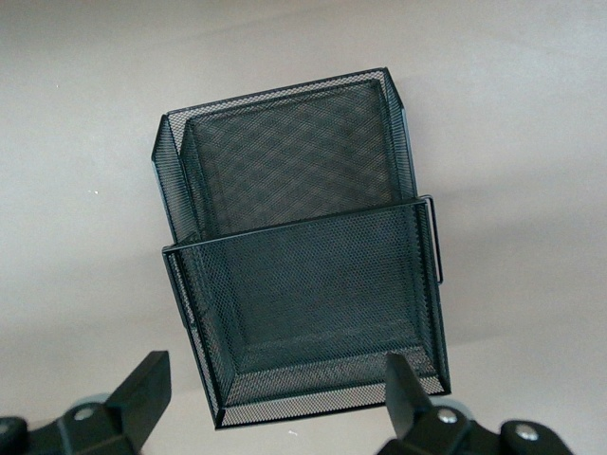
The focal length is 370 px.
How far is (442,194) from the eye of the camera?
47.5 cm

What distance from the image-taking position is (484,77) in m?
0.44

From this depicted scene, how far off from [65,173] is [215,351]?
31.2cm

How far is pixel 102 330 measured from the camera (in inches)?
20.81

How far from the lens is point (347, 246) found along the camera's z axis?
485mm

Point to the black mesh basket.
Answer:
(295, 275)

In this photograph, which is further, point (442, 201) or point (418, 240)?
point (442, 201)

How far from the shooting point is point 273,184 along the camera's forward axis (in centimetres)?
47.8

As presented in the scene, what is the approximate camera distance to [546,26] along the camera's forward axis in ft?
1.42

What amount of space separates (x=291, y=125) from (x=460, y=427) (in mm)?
410

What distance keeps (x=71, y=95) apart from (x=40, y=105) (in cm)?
4.4

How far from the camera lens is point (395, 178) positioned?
44.6 cm

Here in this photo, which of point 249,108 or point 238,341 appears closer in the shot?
point 249,108

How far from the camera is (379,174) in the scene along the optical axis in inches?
18.57

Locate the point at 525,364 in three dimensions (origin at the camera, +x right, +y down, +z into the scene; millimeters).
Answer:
(315, 194, 520)

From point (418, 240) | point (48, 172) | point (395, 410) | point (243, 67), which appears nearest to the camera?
point (395, 410)

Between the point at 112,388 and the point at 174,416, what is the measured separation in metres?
0.10

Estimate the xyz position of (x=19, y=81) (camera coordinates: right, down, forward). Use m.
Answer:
(-0.363, -0.188, 0.461)
